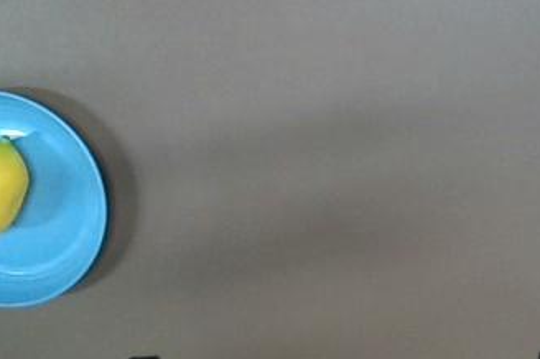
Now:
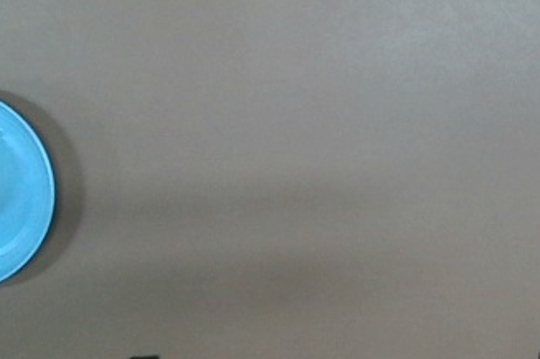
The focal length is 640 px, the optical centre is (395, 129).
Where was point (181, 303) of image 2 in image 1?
[258, 288]
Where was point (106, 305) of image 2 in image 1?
[180, 299]
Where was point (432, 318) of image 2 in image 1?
[532, 273]
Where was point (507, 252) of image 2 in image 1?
out of view
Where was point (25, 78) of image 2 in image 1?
[51, 70]
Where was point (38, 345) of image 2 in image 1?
[119, 346]
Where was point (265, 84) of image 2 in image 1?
[311, 38]
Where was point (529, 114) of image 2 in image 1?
out of view
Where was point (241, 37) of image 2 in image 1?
out of view
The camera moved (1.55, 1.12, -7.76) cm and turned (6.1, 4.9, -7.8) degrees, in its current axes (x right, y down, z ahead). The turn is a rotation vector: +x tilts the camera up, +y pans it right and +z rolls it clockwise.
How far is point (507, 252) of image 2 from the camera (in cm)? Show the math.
Match in image 1: out of view, so can't triangulate
Estimated depth ≈ 63.5 cm
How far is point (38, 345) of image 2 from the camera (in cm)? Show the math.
Match in image 1: (119, 346)
Lens distortion: small
With the camera's turn undone = (119, 346) rotated by (-6.1, -4.9, 7.8) degrees = (4, 389)
Shift in y = 389 − 345 = 44 px
Pixels from centre = 389 − 129 = 260 px
Depth = (focal length × move down − pixels from centre × move ahead) ÷ shift = (640 × 1.12 − 260 × (-7.76)) ÷ 44 = (716.8 − (-2017.6)) ÷ 44 = 2734.4 ÷ 44 = 62.1 cm
